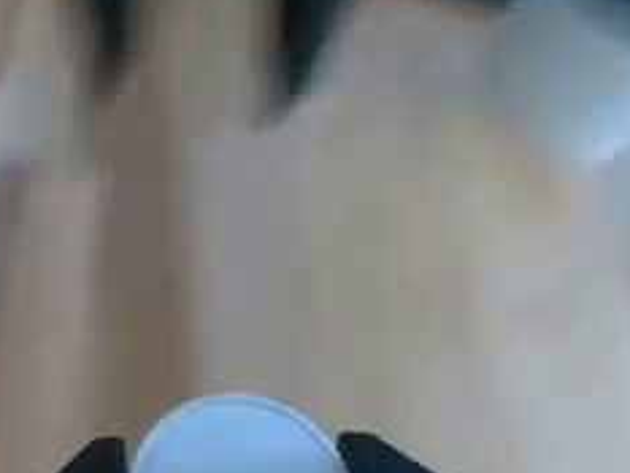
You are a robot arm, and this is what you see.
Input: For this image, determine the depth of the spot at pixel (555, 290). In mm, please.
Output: The camera is 427 millimeters from the spot at pixel (555, 290).
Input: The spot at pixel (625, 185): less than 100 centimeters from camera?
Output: yes
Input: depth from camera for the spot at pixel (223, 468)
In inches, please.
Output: I'd say 3.6 inches.
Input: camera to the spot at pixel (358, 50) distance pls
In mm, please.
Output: It's roughly 491 millimeters from the lens.
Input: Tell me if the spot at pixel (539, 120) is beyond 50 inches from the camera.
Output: no
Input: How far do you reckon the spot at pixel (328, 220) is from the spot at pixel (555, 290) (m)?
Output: My estimate is 0.113 meters.
